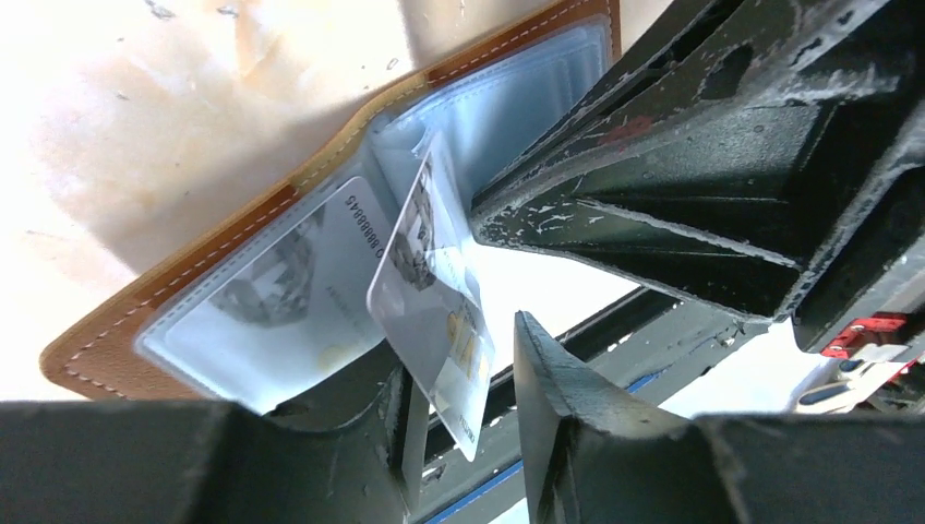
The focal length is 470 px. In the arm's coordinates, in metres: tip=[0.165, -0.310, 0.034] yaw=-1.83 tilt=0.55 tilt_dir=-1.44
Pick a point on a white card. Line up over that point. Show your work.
White card: at (425, 302)
Where the gripper would land: (470, 323)
Offset right in the picture ≈ -0.021 m
Offset up in the picture ≈ 0.032 m
Picture right, in the arm's axes = (cos(yaw), sin(yaw)) = (cos(-1.83), sin(-1.83)) = (-0.256, -0.967)
Picture up, in the arm's axes = (-sin(yaw), cos(yaw)) = (0.967, -0.256)
Move = offset right × picture right + offset up × picture up = -0.021 × (-0.256, -0.967) + 0.032 × (0.967, -0.256) = (0.036, 0.012) m
Goal = tip + move = (0.165, -0.310) + (0.036, 0.012) = (0.201, -0.298) m
Distance to move = √(0.036² + 0.012²) = 0.038 m
Lined up to begin with (within 0.02 m)? 0.038 ≥ 0.02, so no
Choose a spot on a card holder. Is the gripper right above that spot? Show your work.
Card holder: at (91, 362)
Where the gripper would land: (470, 323)
Offset right in the picture ≈ -0.098 m
Offset up in the picture ≈ 0.017 m, after correcting for the viewing angle (in raw pixels, the point is below the landing spot)
Picture right, in the arm's axes = (cos(yaw), sin(yaw)) = (cos(-1.83), sin(-1.83)) = (-0.256, -0.967)
Picture up, in the arm's axes = (-sin(yaw), cos(yaw)) = (0.967, -0.256)
Move = offset right × picture right + offset up × picture up = -0.098 × (-0.256, -0.967) + 0.017 × (0.967, -0.256) = (0.042, 0.090) m
Goal = tip + move = (0.165, -0.310) + (0.042, 0.090) = (0.207, -0.220) m
Distance to move = √(0.042² + 0.090²) = 0.099 m
Lined up (within 0.02 m)? 0.099 ≥ 0.02, so no
